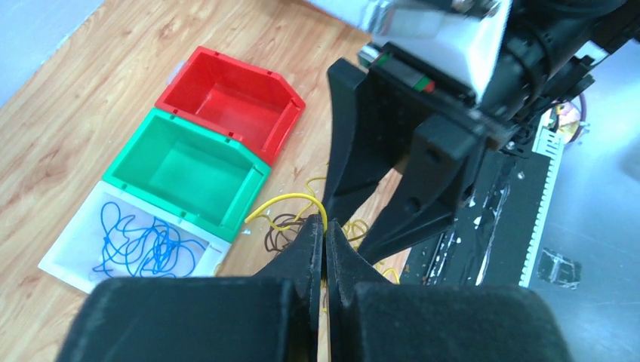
In the depth comparison of pixel (171, 213) and pixel (64, 221), the closer one is pixel (171, 213).
The actual distance between pixel (62, 112) and pixel (64, 221) is close to 193 millimeters.
In the real scene, pixel (381, 231) and pixel (263, 78) are separated by 385 millimeters, point to point.
Of pixel (550, 119) and pixel (118, 187), the more distant from the viewpoint is pixel (550, 119).
Between pixel (381, 231) and pixel (263, 78), the more distant from the lens is pixel (263, 78).
Pixel (171, 213) lies at a distance from pixel (550, 119) of about 607 millimeters.
The picture puts pixel (62, 112) at a depth of 539 millimeters.
